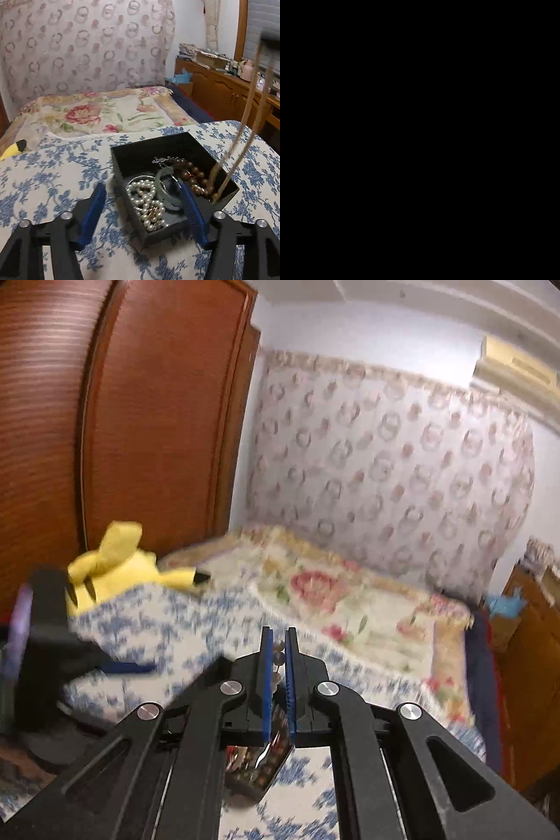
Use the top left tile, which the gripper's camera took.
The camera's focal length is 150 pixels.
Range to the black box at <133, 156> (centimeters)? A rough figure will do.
22

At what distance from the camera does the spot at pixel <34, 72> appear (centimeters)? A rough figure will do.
144

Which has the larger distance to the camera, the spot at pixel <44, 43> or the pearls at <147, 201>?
spot at pixel <44, 43>

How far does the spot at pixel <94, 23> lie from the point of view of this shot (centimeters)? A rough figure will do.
139

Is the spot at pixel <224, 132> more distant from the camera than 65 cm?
no

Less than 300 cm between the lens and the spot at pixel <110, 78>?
yes

